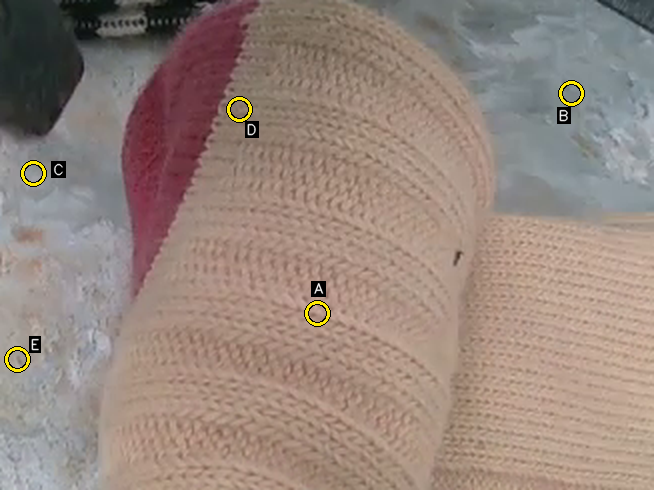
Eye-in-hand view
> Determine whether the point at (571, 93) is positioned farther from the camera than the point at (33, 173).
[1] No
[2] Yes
[2] Yes
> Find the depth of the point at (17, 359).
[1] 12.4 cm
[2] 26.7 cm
[1] 12.4 cm
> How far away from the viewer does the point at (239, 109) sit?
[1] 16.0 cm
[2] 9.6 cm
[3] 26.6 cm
[2] 9.6 cm
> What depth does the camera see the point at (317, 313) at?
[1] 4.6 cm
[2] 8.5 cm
[2] 8.5 cm
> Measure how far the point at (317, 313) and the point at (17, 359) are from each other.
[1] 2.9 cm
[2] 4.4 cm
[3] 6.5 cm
[3] 6.5 cm
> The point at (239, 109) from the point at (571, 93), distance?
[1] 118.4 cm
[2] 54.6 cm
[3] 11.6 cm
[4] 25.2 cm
[3] 11.6 cm
